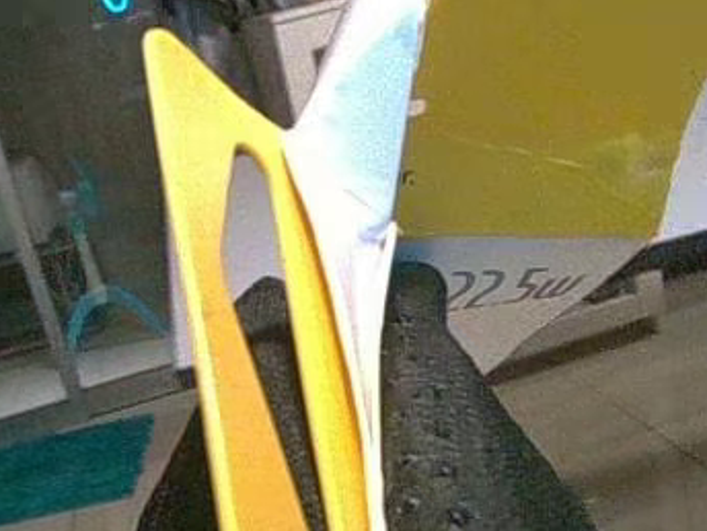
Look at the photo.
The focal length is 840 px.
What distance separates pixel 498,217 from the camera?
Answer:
12 centimeters
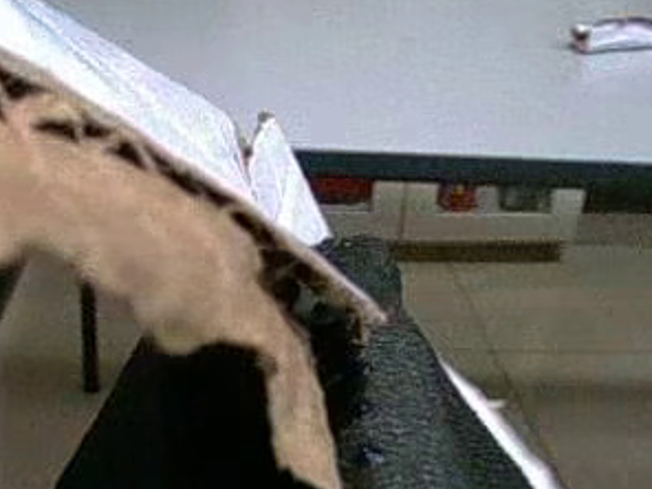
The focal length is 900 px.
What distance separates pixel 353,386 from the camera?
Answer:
7 centimeters
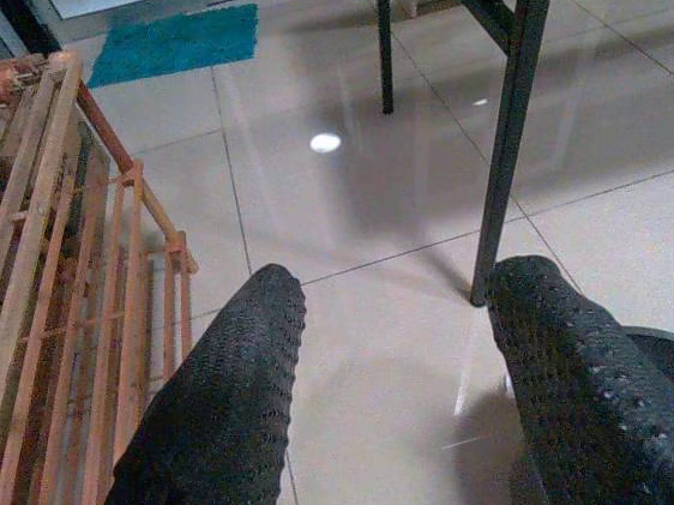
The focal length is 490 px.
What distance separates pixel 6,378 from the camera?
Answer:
36 centimeters
